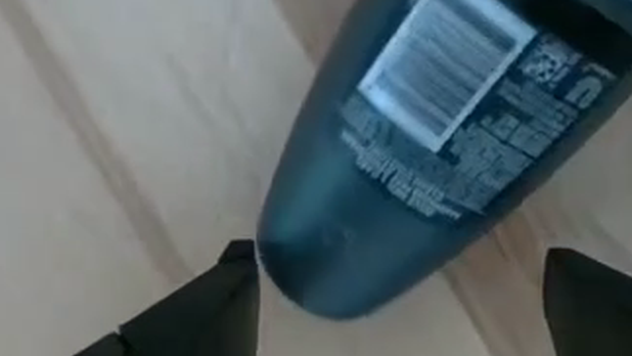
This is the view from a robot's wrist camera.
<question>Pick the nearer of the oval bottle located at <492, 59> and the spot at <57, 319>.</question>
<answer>The oval bottle located at <492, 59>.</answer>
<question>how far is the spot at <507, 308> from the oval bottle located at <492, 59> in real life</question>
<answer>5.9 centimetres.</answer>
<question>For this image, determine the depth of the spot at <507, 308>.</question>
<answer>12.7 centimetres.</answer>
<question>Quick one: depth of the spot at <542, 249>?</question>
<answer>12.5 centimetres.</answer>
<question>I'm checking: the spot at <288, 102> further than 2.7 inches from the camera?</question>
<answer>Yes.</answer>
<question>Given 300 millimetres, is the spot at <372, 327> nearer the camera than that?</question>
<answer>Yes.</answer>
